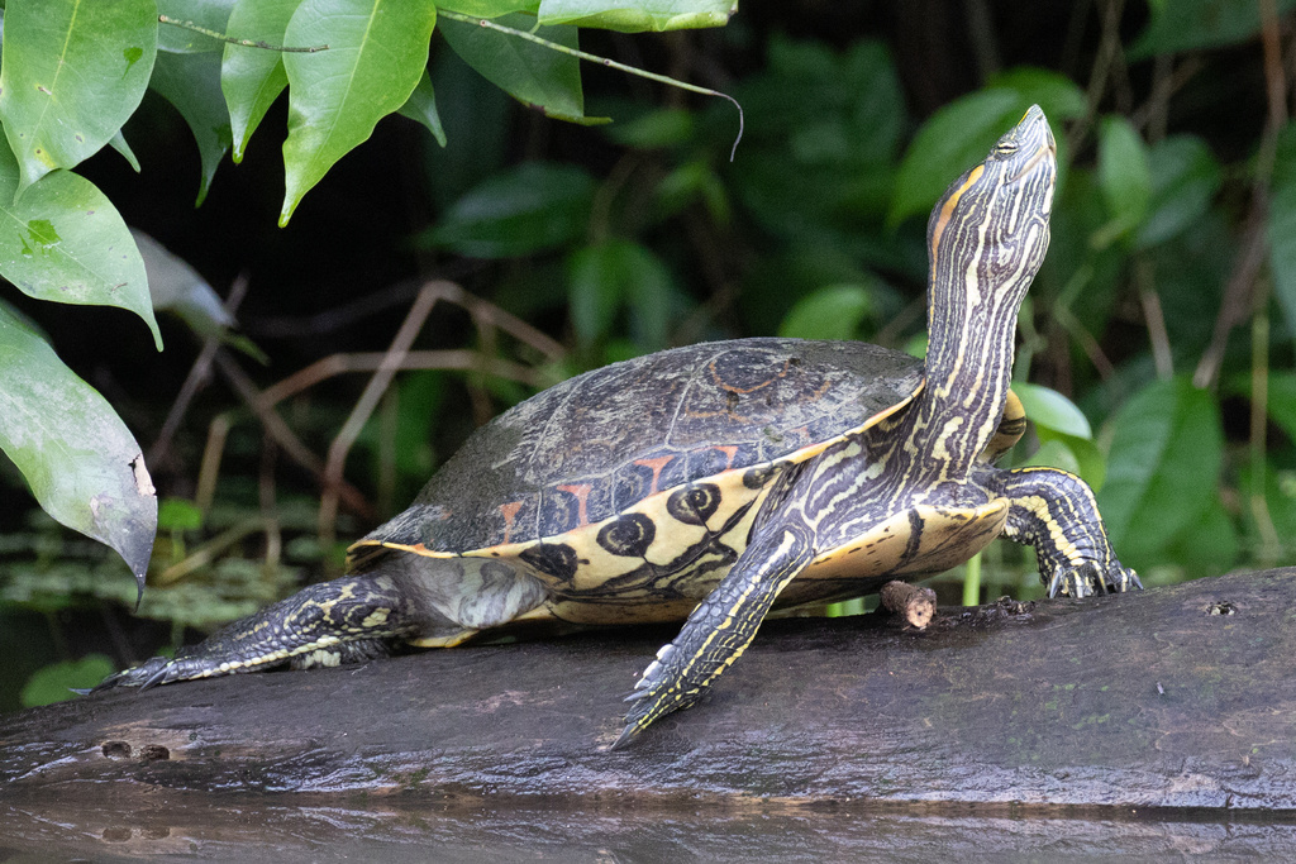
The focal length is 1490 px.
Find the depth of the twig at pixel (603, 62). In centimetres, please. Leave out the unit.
44

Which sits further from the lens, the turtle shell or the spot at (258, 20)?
turtle shell

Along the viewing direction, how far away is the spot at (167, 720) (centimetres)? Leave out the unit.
51

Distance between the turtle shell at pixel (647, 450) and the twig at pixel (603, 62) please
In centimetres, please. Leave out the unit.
14

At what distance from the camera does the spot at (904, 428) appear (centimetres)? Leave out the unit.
53

